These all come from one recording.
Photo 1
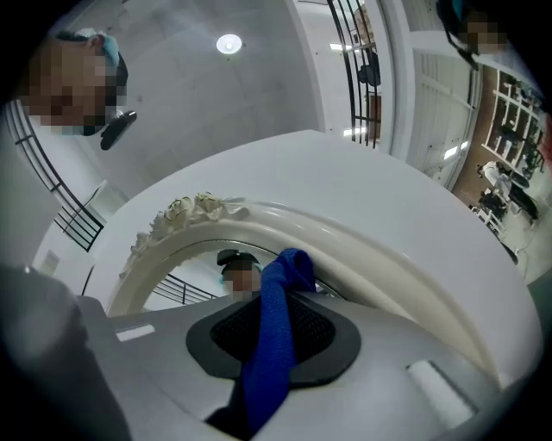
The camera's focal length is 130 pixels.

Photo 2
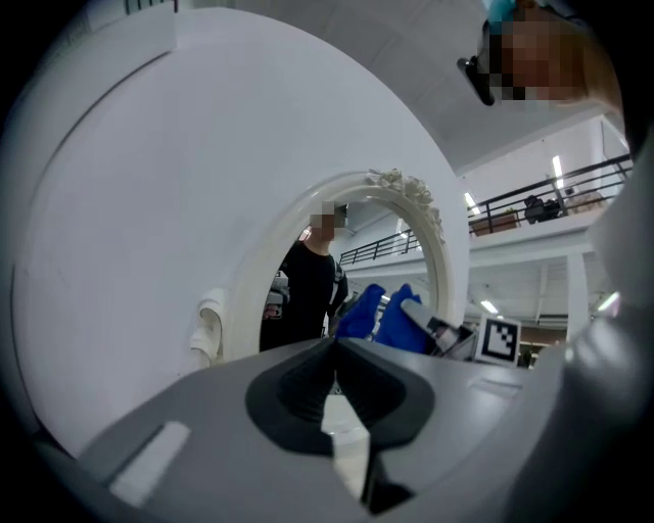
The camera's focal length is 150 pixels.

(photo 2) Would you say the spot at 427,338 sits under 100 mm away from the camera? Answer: No
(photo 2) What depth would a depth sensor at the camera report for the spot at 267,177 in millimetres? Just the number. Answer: 233
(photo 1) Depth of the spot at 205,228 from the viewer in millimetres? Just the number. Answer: 175
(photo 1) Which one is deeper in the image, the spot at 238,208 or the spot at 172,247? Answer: spot at 172,247
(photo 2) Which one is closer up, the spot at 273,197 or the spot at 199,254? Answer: spot at 199,254
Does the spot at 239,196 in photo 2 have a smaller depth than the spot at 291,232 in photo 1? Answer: No
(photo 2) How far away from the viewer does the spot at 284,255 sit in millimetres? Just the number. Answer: 225
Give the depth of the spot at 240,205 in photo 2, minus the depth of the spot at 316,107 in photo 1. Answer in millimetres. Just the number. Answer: -2433
